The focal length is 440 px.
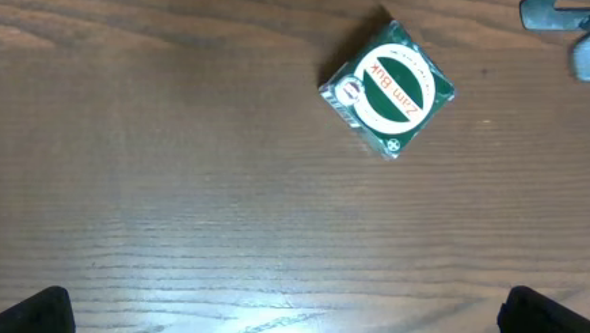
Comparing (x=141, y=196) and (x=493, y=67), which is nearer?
(x=141, y=196)

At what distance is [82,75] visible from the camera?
275 mm

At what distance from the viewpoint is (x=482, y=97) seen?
1.039 ft

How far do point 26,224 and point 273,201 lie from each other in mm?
158

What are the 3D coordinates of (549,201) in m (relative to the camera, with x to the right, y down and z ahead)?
(0.188, 0.026, 0.329)

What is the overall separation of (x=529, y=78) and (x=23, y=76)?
34.5 centimetres

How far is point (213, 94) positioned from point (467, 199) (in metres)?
0.193

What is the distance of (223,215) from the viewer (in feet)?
0.962

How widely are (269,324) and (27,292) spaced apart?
0.517 ft

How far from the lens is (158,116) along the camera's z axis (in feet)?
0.930

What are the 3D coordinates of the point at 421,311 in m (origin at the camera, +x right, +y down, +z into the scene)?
(0.090, 0.104, 0.318)

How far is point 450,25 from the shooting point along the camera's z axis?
31.0cm

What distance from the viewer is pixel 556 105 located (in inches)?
12.83

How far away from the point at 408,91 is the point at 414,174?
0.064 meters

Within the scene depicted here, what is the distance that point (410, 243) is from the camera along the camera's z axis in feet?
1.031

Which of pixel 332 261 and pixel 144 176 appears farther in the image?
pixel 332 261

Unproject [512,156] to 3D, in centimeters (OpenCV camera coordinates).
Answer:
(15.7, -0.7, 32.3)

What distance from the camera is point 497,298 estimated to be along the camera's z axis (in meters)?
0.327

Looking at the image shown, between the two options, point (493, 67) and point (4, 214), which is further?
point (493, 67)

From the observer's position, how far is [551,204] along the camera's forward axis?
0.329 metres

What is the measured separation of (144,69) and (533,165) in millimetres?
283
